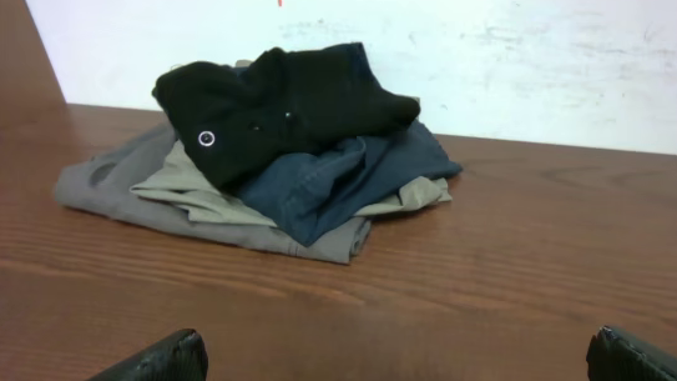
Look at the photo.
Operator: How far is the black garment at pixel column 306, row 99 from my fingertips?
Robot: Distance is 345 millimetres.
